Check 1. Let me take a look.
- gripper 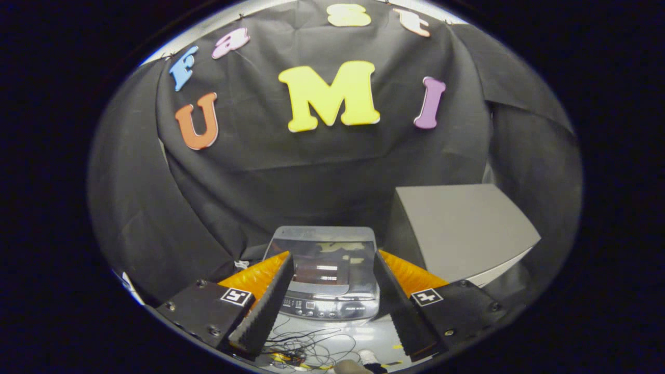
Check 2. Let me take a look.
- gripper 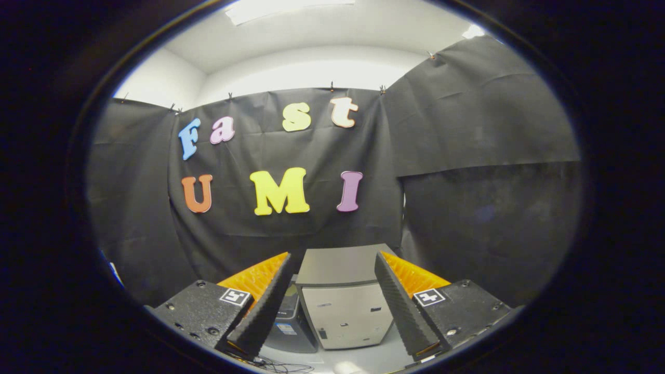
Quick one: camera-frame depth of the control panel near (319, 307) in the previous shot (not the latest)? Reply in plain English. 35.3 centimetres from the camera.
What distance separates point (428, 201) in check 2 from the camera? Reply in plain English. Point (428, 201) in check 2 sits about 77.1 centimetres away.
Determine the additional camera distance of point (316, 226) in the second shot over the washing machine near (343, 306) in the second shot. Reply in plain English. It's 60.1 centimetres farther away.
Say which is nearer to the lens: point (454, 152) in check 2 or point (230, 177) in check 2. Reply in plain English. Going with point (454, 152) in check 2.
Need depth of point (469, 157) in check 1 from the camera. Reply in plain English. The depth is 61.1 centimetres.
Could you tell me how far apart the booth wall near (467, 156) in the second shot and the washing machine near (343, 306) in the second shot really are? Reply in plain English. Roughly 79.7 centimetres.
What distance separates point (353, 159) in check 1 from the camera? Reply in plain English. Estimated at 70.2 centimetres.
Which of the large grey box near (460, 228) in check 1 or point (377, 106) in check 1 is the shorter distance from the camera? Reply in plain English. The large grey box near (460, 228) in check 1 is nearer.
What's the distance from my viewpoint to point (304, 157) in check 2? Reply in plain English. It's roughly 100.3 centimetres from the lens.
